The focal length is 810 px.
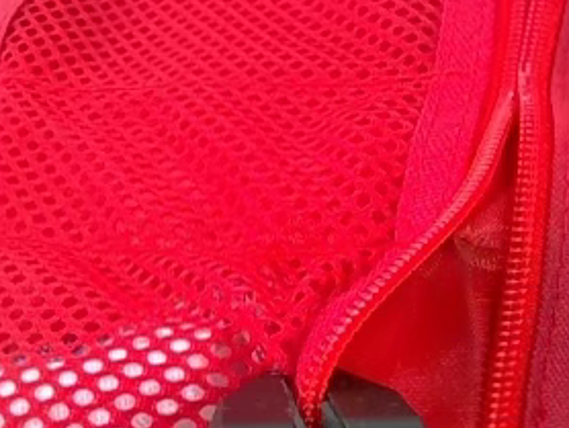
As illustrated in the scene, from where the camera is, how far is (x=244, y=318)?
10.8cm

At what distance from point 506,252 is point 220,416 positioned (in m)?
0.05

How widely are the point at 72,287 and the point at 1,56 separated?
64 millimetres

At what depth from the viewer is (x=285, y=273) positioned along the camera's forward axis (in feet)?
0.37

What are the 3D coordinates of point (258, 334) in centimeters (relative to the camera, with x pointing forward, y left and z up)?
(10.5, 0.3, -1.6)

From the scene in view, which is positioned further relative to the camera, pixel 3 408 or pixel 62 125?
pixel 62 125

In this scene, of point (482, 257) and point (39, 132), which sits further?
point (39, 132)

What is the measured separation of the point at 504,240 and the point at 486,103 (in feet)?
0.09

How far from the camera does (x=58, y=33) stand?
0.16 metres

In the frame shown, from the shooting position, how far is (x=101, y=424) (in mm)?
102

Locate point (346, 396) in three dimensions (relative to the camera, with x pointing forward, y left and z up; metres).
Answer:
(0.083, -0.006, -0.019)

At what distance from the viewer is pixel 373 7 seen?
155mm

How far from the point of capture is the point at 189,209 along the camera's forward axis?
0.13 meters

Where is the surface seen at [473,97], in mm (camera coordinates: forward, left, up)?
(131, -29, 18)

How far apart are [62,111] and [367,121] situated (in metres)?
0.06

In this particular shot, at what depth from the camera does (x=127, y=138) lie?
14.2 cm

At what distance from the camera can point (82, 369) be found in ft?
0.35

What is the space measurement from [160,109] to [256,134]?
0.02 meters

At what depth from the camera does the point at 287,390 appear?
0.09 meters

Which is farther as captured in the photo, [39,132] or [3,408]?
[39,132]

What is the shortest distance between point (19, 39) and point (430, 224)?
0.311 feet
